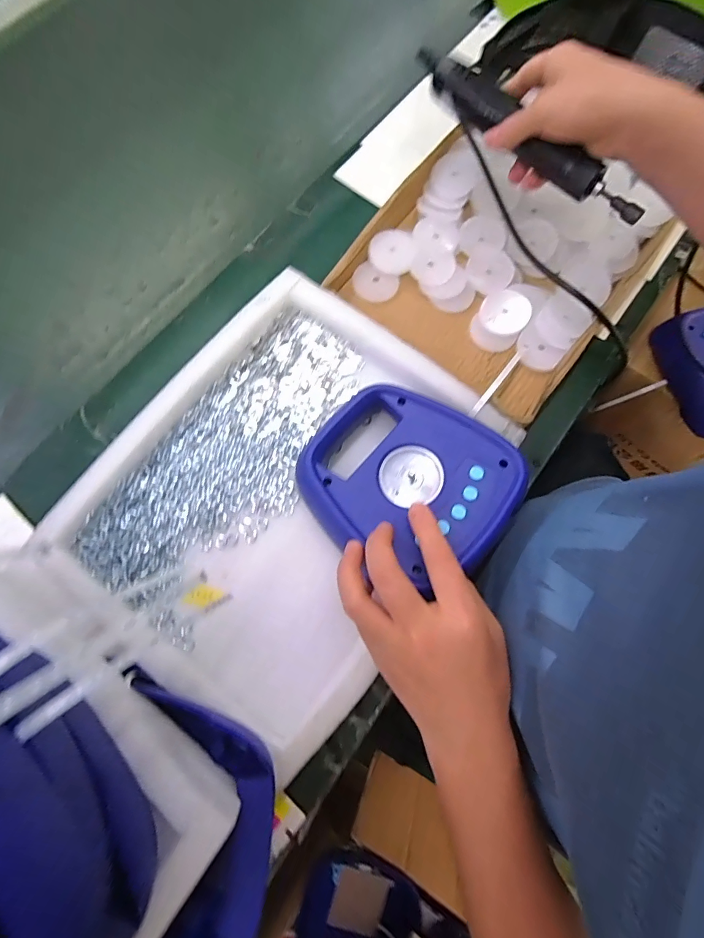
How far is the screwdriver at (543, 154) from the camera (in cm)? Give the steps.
Edge pixels: (417, 54), (638, 220)
True span across the line of sight ≈ 26.6 cm
Span in pixels = √((638 − 417)² + (220 − 54)²) = 276 px
Focal length ≈ 420 px
Depth = focal length × true span / span in pixels = 420 × 26.6 / 276 = 40.5 cm
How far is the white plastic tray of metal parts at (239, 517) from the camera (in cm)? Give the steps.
Edge pixels: (456, 379), (176, 681)
True span across the line of sight ≈ 37.8 cm
Span in pixels = √((456 − 176)² + (681 − 379)²) = 412 px
Depth = focal length × true span / span in pixels = 420 × 37.8 / 412 = 38.5 cm
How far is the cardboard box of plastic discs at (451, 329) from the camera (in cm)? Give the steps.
Edge pixels: (413, 171), (620, 319)
True span across the line of sight ≈ 28.2 cm
Span in pixels = √((620 − 413)² + (319 − 171)²) = 254 px
Depth = focal length × true span / span in pixels = 420 × 28.2 / 254 = 46.6 cm
